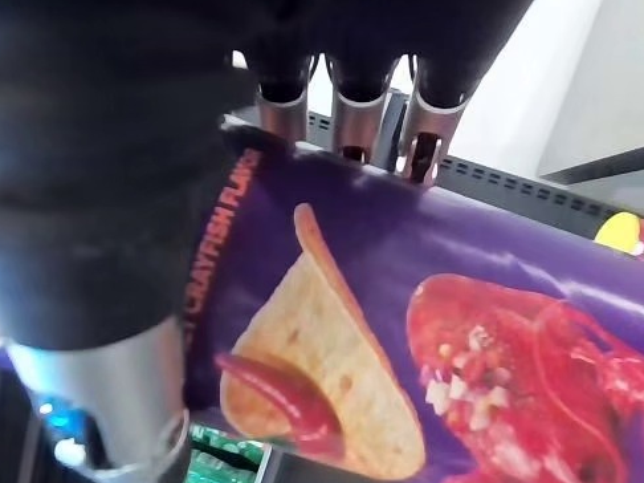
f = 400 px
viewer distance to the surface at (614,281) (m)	0.093
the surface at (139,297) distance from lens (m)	0.058
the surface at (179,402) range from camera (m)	0.074
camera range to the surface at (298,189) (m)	0.088
